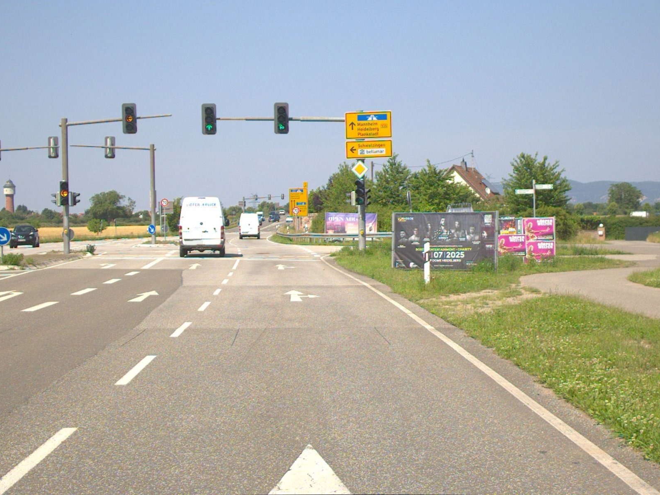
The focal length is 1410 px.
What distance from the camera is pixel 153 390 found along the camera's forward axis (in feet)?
42.6

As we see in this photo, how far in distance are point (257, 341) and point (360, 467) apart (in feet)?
32.2

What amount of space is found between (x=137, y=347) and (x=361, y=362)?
347cm

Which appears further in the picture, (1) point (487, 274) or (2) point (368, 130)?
(2) point (368, 130)

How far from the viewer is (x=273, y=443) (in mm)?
9856

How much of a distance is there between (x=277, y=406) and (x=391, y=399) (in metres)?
1.09

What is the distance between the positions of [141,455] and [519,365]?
6819 mm

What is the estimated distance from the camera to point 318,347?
1764 cm

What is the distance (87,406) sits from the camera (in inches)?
467

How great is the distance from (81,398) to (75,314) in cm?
1210

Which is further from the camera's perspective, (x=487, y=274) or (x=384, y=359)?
(x=487, y=274)

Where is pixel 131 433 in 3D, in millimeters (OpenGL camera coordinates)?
(-1452, -1349, -10348)

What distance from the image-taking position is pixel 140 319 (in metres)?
23.2

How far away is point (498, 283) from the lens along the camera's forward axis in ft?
115

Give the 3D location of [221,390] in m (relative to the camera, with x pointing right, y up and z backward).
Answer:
(-1.00, -1.31, -13.08)

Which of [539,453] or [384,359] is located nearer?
[539,453]

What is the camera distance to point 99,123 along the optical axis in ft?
217

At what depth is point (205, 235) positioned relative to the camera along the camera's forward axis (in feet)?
201

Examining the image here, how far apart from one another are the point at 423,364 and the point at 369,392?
2665 millimetres

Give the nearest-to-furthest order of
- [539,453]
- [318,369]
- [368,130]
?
[539,453]
[318,369]
[368,130]

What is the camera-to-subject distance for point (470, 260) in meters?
42.8

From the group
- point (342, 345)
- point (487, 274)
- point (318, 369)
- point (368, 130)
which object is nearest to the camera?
point (318, 369)

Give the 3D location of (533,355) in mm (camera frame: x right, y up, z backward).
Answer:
(2225, -1170, -15382)
